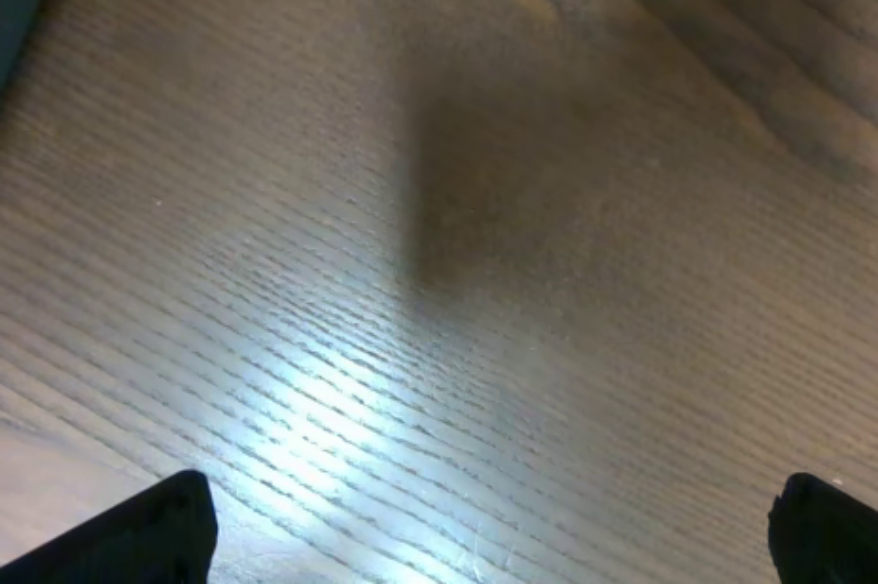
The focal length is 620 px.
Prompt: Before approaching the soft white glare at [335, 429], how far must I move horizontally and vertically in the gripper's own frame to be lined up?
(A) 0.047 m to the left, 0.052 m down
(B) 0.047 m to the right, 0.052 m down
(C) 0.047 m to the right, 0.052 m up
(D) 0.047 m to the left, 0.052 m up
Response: (A) 0.047 m to the left, 0.052 m down

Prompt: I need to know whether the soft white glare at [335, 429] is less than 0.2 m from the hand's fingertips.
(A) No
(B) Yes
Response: (B) Yes

